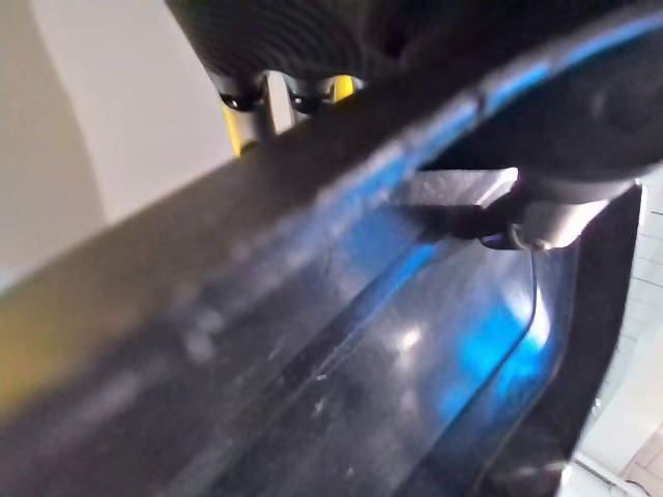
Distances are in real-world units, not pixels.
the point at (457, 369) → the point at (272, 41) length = 151 mm
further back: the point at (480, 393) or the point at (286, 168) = The point at (480, 393)
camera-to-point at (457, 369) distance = 159 mm
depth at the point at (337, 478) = 123 mm
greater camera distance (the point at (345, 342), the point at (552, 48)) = The point at (345, 342)
